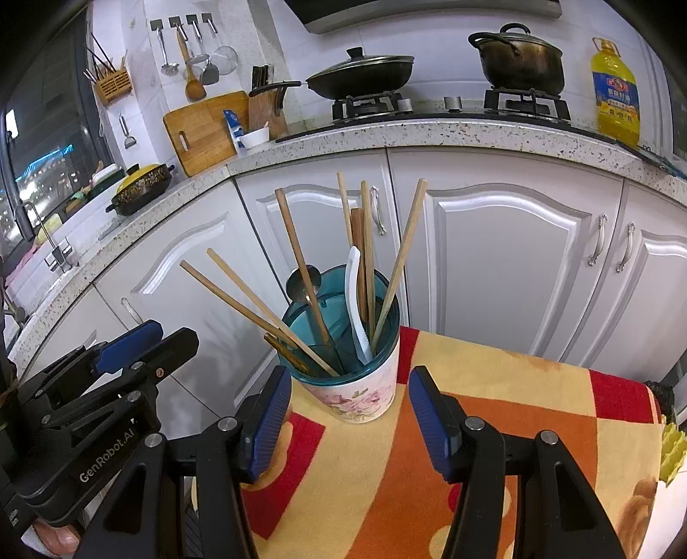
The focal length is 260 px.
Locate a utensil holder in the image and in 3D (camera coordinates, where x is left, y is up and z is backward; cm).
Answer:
(352,387), at (-0.5, -7.0, -21.6)

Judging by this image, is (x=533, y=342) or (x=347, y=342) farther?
(x=533, y=342)

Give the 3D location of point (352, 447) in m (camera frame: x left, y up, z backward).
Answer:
(-0.007, -0.162, -0.270)

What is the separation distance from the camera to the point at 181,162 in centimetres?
70.0

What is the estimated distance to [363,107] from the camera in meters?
0.592

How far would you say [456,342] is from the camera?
0.343 metres

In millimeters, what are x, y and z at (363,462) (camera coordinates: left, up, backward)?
(-19, -173, -254)

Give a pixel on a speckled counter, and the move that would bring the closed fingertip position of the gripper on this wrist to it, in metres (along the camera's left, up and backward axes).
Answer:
(472, 133), offset (-0.191, 0.295, -0.177)

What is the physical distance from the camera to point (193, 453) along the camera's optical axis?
0.208 feet

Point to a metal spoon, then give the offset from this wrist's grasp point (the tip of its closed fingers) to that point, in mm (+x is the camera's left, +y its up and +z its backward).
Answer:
[299,286], offset (48, 55, -133)

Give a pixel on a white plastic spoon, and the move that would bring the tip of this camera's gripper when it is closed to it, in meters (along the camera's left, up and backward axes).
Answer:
(354, 297), offset (-0.006, 0.043, -0.094)

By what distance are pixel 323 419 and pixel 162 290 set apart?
20.19 inches

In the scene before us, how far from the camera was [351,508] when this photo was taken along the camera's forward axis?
0.708 feet

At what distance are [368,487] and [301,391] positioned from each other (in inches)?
6.29

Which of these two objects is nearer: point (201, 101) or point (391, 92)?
point (391, 92)

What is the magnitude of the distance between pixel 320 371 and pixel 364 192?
18.5 cm

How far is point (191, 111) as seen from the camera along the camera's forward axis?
2.128ft

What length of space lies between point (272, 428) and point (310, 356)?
179mm

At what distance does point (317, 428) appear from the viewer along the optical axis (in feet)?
0.980

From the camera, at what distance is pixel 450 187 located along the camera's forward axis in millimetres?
413

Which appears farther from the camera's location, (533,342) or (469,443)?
(533,342)
